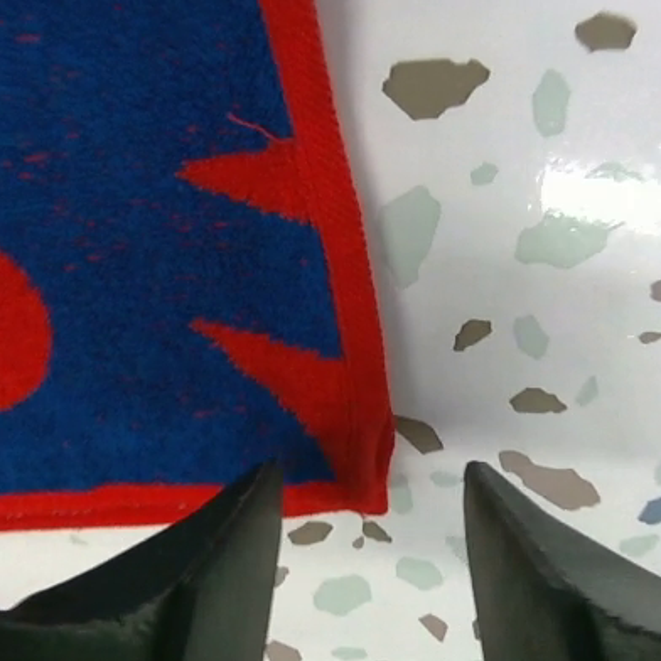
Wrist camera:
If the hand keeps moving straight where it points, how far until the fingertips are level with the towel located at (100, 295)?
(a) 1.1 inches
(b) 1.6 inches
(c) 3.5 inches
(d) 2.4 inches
a
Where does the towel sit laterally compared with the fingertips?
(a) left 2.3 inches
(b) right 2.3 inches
a
